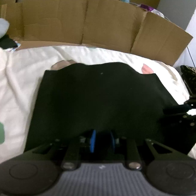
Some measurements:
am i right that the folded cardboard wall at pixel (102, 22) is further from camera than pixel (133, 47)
no
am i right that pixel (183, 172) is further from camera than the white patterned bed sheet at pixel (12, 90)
no
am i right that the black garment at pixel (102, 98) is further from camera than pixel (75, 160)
yes
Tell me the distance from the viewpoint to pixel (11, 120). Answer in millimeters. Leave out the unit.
153
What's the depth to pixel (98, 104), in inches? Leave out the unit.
6.9
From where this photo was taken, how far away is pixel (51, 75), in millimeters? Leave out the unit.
216
